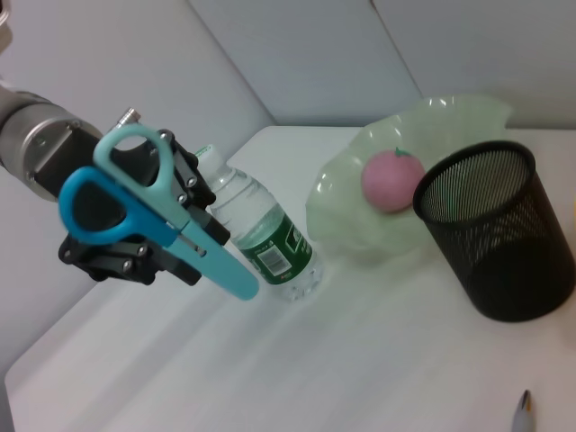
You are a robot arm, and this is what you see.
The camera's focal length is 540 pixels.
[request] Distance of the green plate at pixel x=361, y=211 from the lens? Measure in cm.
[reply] 59.0 centimetres
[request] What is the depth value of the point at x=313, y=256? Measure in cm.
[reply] 55.4 centimetres
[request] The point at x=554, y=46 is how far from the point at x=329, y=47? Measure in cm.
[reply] 30.8 centimetres
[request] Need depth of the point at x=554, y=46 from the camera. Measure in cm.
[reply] 47.0 centimetres
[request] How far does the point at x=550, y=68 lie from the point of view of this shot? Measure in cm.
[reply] 49.1 centimetres
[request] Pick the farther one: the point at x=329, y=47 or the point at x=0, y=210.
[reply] The point at x=0, y=210
